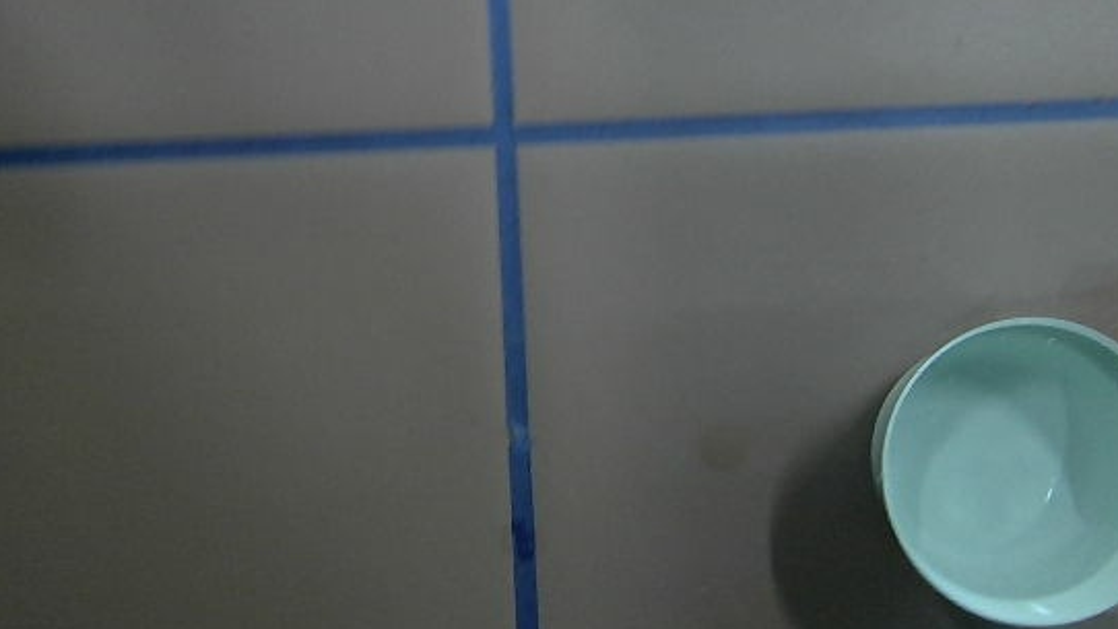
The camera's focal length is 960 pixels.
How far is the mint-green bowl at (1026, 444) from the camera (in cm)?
38.5
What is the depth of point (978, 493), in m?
0.411
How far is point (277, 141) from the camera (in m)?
0.429
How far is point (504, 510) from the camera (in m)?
0.418
